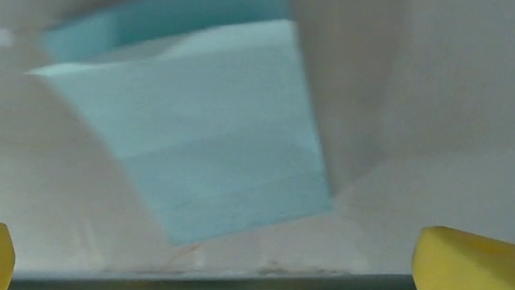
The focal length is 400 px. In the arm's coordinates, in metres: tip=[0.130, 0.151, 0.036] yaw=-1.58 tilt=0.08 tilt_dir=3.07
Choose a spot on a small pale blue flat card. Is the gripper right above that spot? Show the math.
Small pale blue flat card: at (207, 123)
Going straight down, the gripper lands at: (213, 183)
Gap right in the picture ≈ -0.002 m
Gap up in the picture ≈ 0.022 m
Picture right, in the arm's axes = (cos(yaw), sin(yaw)) = (cos(-1.58), sin(-1.58)) = (-0.009, -1.000)
Picture up, in the arm's axes = (-sin(yaw), cos(yaw)) = (1.000, -0.009)
Move = gap right × picture right + gap up × picture up = -0.002 × (-0.009, -1.000) + 0.022 × (1.000, -0.009) = (0.022, 0.002) m
Target = tip + move = (0.130, 0.151) + (0.022, 0.002) = (0.152, 0.153) m
Length of the move = √(0.022² + 0.002²) = 0.022 m
Lined up (within 0.02 m)? 0.022 ≥ 0.02, so no
